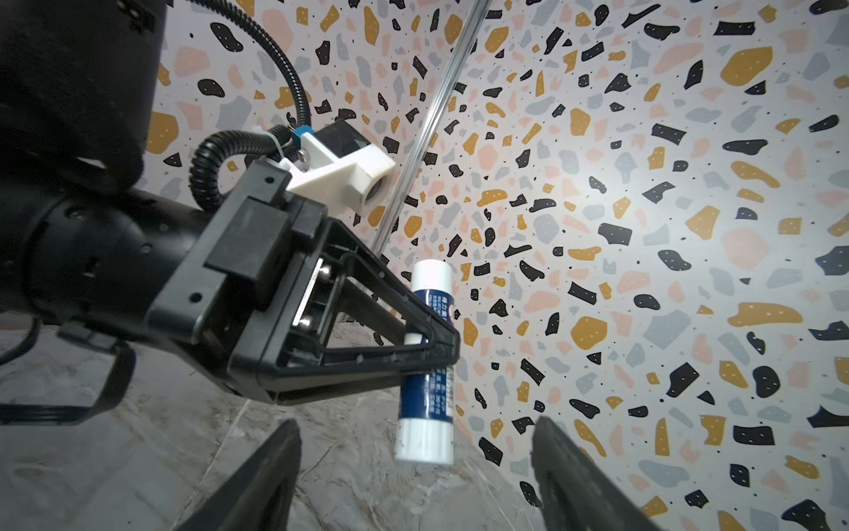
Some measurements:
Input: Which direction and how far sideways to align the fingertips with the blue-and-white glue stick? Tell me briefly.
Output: Maybe 0.5 centimetres right.
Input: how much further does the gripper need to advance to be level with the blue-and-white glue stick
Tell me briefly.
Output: About 2.4 centimetres, forward only.
